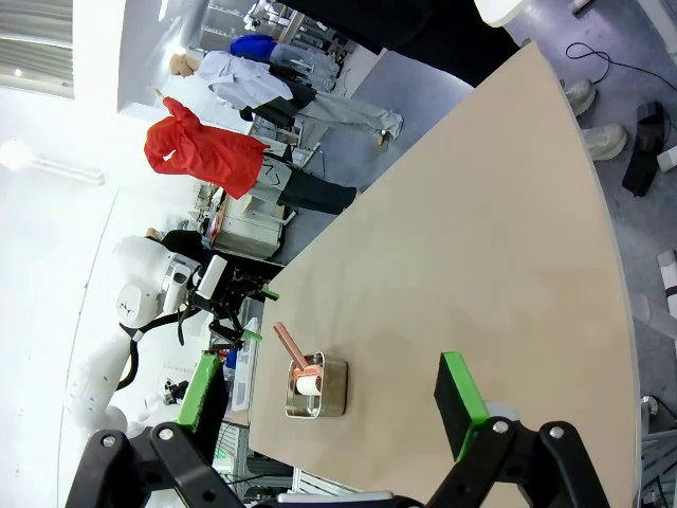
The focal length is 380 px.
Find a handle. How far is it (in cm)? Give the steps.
Position in the image: (297, 357)
Opposite edges: (277, 323), (304, 368)
Apparent size = √((304 - 277)² + (368 - 323)²) = 52 px
True size ≈ 10.7 cm
Depth = focal length · true size / apparent size = 380 · 10.7 / 52 = 78.2 cm
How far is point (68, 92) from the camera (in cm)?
347.9
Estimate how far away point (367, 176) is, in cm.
288.3
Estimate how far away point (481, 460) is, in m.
0.08
